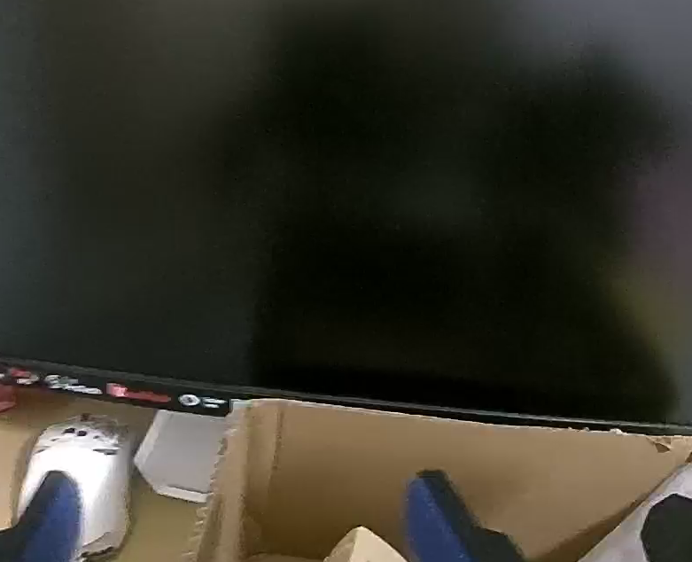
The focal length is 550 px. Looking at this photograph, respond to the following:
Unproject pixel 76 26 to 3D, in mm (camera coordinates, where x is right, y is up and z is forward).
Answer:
(-88, 91, 158)

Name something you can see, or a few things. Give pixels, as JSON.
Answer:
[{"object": "cardboard box", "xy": [216, 535]}]

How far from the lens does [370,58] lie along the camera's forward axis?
0.169 m

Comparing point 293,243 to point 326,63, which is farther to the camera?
point 293,243

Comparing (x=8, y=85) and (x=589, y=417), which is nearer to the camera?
(x=8, y=85)

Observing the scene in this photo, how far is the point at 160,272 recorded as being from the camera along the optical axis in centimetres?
20.1

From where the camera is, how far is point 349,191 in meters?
0.190

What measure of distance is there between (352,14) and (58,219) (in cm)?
13.3

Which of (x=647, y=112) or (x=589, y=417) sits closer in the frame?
(x=647, y=112)

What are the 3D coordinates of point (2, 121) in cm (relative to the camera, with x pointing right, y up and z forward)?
(-12.6, 6.4, 17.1)

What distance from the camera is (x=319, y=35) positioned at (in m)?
0.166

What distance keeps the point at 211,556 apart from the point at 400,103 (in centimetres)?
16.2

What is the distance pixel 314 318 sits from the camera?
0.212 m

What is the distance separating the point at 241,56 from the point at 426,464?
17.5cm

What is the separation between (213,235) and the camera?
7.69 inches

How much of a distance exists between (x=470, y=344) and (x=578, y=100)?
0.342ft

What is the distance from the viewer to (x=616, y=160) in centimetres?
18.4

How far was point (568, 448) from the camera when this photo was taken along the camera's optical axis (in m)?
0.221
